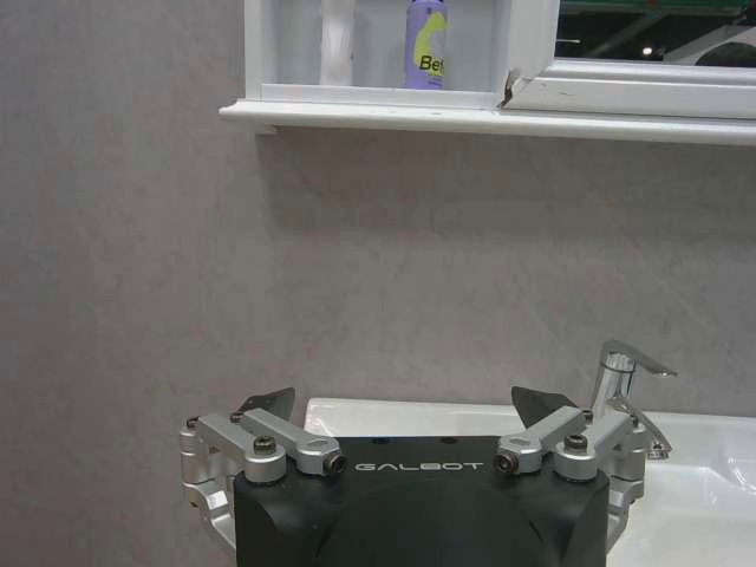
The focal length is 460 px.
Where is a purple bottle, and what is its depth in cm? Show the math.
Location: (427, 62)
Endpoints: (407, 43), (444, 45)
Size in the image = sqrt((444 - 407)**2 + (45 - 43)**2) = 37 px
Actual size ~ 4.1 cm
Depth = focal length * actual size / size in the image = 460 * 4.1 / 37 = 51.0 cm
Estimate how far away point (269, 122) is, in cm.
48.3
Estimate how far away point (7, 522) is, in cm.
73.3
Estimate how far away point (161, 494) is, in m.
0.716
